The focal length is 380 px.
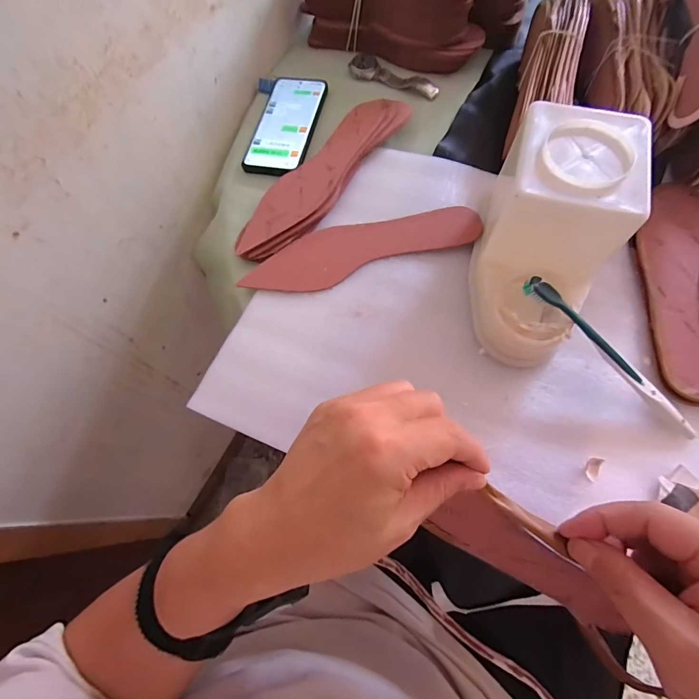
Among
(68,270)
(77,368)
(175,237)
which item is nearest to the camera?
(68,270)

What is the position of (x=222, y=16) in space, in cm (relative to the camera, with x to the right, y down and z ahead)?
(-15.1, -39.7, 45.1)

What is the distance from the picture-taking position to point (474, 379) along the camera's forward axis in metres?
0.345

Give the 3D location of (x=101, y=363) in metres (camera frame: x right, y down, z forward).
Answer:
(-0.328, 0.019, 0.499)

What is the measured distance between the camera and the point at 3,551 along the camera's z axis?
1.545ft

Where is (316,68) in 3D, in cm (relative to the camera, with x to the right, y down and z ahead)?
(-4.7, -40.4, 54.3)

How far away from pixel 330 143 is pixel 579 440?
0.419 metres

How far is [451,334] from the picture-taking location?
0.358 metres

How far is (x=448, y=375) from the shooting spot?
34.7cm

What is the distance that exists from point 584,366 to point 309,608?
36.1 cm

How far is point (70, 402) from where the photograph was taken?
482mm

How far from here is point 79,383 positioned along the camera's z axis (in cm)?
48.2

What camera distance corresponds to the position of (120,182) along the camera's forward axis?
1.372 ft

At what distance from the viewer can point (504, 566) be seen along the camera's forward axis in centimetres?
27.4

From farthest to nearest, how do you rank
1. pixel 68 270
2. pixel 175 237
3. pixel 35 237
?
pixel 175 237 → pixel 68 270 → pixel 35 237

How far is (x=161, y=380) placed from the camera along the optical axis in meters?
0.618

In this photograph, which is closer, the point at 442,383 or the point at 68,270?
the point at 442,383

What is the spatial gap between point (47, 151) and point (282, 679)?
49.4 centimetres

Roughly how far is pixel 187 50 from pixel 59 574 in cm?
71.8

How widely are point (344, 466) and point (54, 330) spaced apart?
0.408m

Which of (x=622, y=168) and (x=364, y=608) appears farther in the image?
(x=364, y=608)

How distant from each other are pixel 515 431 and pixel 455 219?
220 millimetres

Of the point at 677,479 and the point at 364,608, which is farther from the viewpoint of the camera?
the point at 364,608
